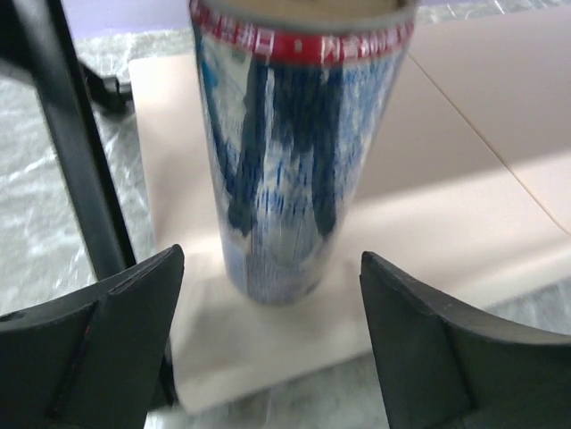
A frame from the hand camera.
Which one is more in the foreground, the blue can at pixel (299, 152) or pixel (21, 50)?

the blue can at pixel (299, 152)

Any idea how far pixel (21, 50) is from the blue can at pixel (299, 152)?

3.8 inches

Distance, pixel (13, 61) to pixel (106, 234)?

2.5 inches

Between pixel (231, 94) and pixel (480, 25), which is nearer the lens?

pixel (231, 94)

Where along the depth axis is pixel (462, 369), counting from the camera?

2.5 inches

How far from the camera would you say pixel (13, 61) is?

4.4 inches

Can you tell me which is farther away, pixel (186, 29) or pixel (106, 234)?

pixel (186, 29)

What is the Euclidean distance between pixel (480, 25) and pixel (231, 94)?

14.4 inches

